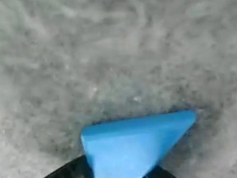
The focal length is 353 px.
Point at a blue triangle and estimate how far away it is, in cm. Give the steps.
Position in the image: (131, 153)
Edges: (102, 122), (153, 168)
Size in pixels = √((153 - 102)² + (168 - 122)²) = 69 px
Actual size ≈ 2.0 cm
Distance from the camera = focal length × actual size / size in pixels = 353 × 2.0 / 69 = 10.2 cm
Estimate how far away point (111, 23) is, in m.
0.094
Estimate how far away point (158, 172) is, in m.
0.110
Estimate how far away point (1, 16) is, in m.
0.095
